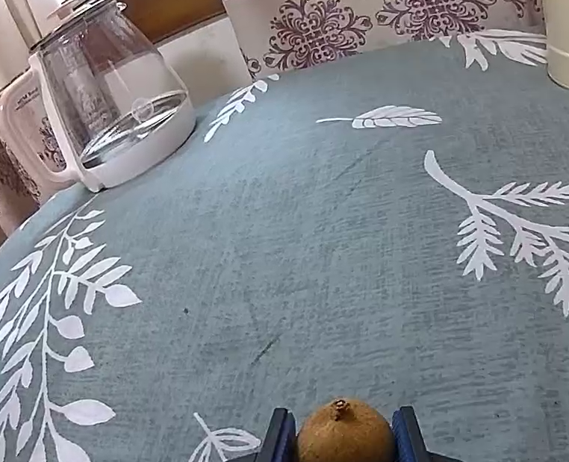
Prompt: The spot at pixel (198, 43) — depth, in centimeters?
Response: About 64.2 cm.

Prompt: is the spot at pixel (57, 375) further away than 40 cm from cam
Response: no

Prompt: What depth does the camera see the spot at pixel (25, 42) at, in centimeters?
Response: I'd say 61.1 cm.

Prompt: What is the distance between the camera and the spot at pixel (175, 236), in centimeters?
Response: I'd estimate 30.8 cm.

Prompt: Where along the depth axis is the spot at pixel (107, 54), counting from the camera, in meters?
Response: About 0.443 m.

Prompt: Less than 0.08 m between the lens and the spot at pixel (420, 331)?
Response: no

